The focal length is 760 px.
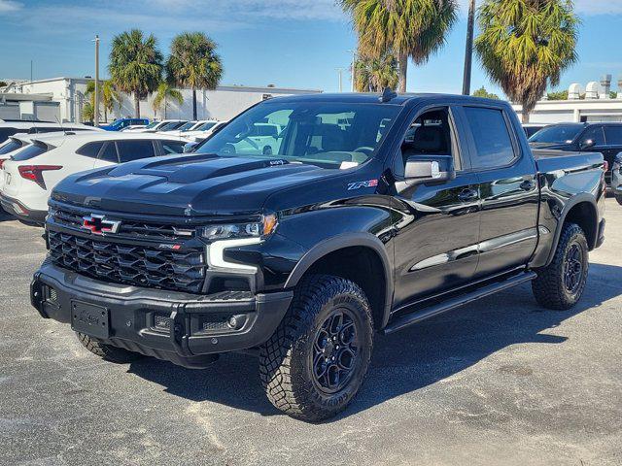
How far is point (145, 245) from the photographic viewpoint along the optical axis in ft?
13.0

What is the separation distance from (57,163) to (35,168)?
12.7 inches

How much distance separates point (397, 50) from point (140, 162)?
22.4 metres

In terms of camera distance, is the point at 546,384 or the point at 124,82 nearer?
the point at 546,384

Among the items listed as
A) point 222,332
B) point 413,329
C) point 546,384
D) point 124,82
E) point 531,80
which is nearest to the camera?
point 222,332

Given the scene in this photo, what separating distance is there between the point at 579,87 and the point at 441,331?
54.6 m

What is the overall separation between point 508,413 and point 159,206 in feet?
7.86

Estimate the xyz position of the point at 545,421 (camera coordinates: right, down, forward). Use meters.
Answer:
(1.37, 1.10, 4.43)

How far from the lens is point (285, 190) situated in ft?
13.3

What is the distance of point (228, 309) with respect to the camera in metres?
3.79

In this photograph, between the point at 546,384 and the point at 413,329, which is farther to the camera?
the point at 413,329

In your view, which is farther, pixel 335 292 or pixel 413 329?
pixel 413 329

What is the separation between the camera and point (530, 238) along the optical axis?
6254mm

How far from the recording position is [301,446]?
159 inches

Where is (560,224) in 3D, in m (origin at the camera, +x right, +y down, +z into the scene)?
(2.18, -0.07, 6.64)

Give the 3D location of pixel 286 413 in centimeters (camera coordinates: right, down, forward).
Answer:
(-14, 103, 432)

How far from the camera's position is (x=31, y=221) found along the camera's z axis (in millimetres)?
10805

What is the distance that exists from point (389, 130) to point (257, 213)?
142cm

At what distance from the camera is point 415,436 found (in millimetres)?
4164

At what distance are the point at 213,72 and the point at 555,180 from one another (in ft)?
155

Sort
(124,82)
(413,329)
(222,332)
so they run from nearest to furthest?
(222,332), (413,329), (124,82)

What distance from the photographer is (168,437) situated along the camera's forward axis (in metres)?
4.09

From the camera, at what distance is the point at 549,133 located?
17734 millimetres
